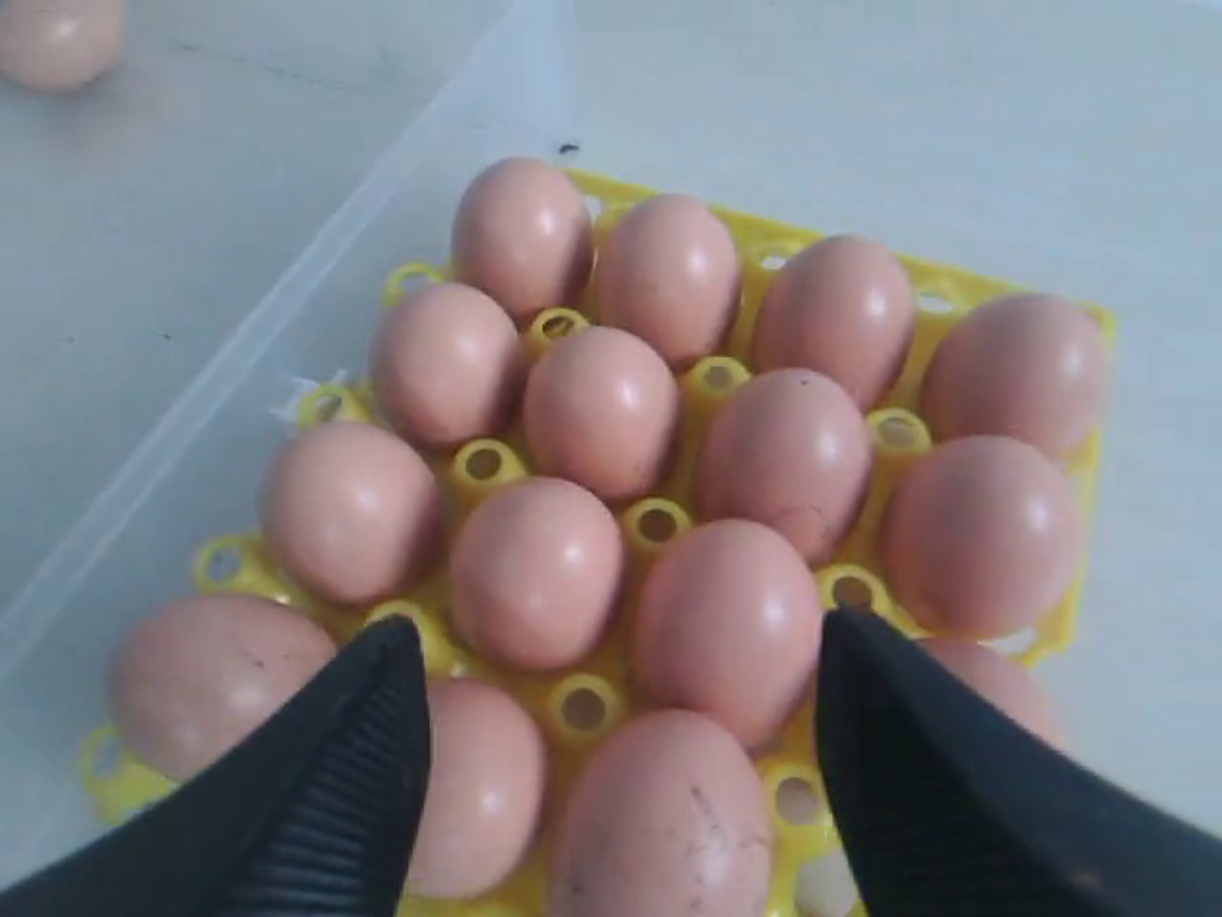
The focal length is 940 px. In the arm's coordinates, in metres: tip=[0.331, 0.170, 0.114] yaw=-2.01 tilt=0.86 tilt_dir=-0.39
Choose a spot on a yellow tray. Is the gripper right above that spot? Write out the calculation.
Yellow tray: at (583, 702)
Going straight down, the gripper lands at: (627, 769)
Offset right in the image ≈ -0.010 m
Offset up in the image ≈ 0.019 m
Image right, in the arm's axes = (cos(yaw), sin(yaw)) = (cos(-2.01), sin(-2.01)) = (-0.425, -0.905)
Image up, in the arm's axes = (-sin(yaw), cos(yaw)) = (0.905, -0.425)
Move = offset right * image right + offset up * image up = -0.010 * (-0.425, -0.905) + 0.019 * (0.905, -0.425) = (0.021, 0.001) m
Goal = tip + move = (0.331, 0.170) + (0.021, 0.001) = (0.352, 0.171) m
Distance to move = sqrt(0.021^2 + 0.001^2) = 0.021 m
Lined up (within 0.02 m)? 0.021 >= 0.02, so no
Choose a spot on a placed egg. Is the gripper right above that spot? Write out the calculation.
Placed egg: at (201, 673)
Going straight down, the gripper lands at: (627, 769)
Offset right in the image ≈ -0.087 m
Offset up in the image ≈ 0.020 m
Image right, in the arm's axes = (cos(yaw), sin(yaw)) = (cos(-2.01), sin(-2.01)) = (-0.425, -0.905)
Image up, in the arm's axes = (-sin(yaw), cos(yaw)) = (0.905, -0.425)
Move = offset right * image right + offset up * image up = -0.087 * (-0.425, -0.905) + 0.020 * (0.905, -0.425) = (0.055, 0.070) m
Goal = tip + move = (0.331, 0.170) + (0.055, 0.070) = (0.386, 0.240) m
Distance to move = sqrt(0.055^2 + 0.070^2) = 0.089 m
Lined up (within 0.02 m)? 0.089 >= 0.02, so no
